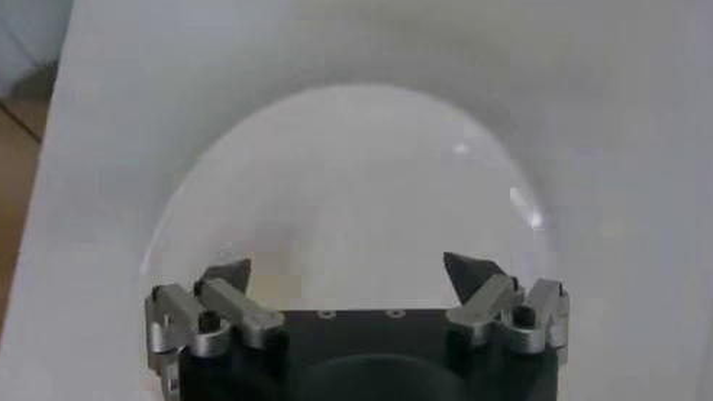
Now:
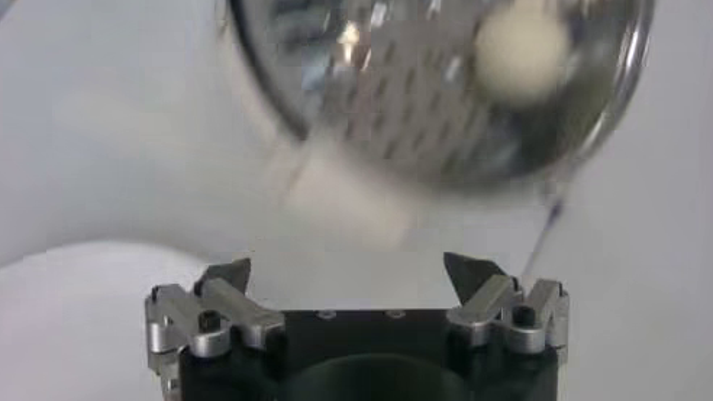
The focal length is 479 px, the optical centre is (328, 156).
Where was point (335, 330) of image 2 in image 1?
on the gripper
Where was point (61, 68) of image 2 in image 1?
out of view
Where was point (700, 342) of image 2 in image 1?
out of view
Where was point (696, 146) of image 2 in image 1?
out of view
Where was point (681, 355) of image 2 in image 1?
out of view
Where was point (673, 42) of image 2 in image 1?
out of view
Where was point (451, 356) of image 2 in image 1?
on the gripper
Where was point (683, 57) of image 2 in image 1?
out of view
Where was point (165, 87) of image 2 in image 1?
out of view
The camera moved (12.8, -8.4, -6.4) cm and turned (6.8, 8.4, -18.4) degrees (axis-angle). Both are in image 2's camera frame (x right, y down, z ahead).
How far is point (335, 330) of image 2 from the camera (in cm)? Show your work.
Same point in image 1: it moves with the camera, so can't triangulate
Estimated depth ≈ 15.7 cm
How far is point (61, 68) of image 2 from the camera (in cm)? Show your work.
Same point in image 1: out of view, so can't triangulate
Estimated depth ≈ 40.2 cm
